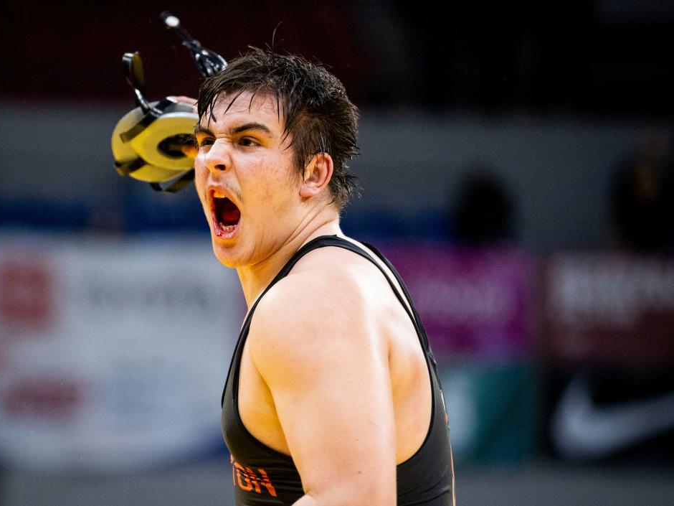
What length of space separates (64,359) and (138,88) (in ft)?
27.3

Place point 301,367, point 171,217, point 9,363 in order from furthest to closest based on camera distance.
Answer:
point 171,217 → point 9,363 → point 301,367

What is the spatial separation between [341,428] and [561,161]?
1817 cm

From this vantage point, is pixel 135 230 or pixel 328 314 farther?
pixel 135 230

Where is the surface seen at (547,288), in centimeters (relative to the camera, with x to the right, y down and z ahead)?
(164, 28, 1508)

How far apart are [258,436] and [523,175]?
57.7 ft

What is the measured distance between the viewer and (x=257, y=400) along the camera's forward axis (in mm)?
3914

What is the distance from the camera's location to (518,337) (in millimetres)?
14931

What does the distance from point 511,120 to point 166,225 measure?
4981 millimetres

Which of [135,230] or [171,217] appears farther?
[171,217]

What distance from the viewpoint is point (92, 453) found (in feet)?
46.0

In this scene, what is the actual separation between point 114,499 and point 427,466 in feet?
33.4

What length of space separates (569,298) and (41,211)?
6.05m

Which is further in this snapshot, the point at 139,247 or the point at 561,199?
the point at 561,199

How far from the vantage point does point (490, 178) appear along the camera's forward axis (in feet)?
57.6

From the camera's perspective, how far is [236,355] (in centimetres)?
410

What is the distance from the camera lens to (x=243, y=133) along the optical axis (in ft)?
14.0

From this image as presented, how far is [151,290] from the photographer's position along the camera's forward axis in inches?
568

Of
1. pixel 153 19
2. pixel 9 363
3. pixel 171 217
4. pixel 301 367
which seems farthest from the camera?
pixel 153 19

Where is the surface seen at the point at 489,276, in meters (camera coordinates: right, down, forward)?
(1.18, 0.18, 15.02)

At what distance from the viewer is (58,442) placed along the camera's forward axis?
1403cm

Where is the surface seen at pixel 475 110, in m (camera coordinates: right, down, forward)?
(1.54, -1.59, 21.56)

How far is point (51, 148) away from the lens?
20357 millimetres
